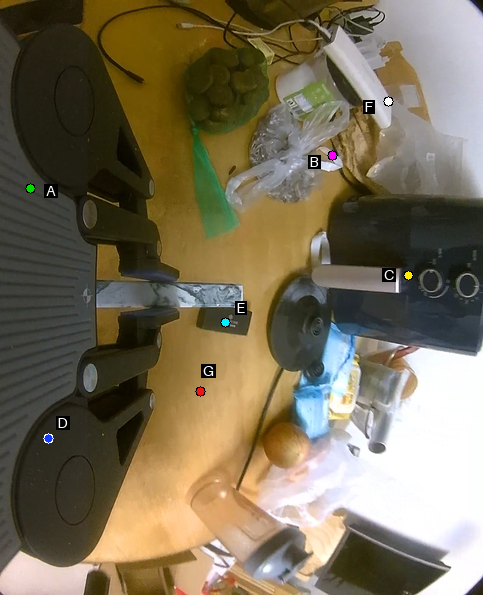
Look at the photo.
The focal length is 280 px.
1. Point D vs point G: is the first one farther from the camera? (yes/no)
No.
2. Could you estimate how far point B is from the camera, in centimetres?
42.1
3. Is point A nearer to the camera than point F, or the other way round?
point A
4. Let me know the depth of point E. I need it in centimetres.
31.6
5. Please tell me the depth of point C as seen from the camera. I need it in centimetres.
32.7
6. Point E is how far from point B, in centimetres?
34.9
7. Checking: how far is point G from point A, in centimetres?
31.6
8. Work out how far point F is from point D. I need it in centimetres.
50.4
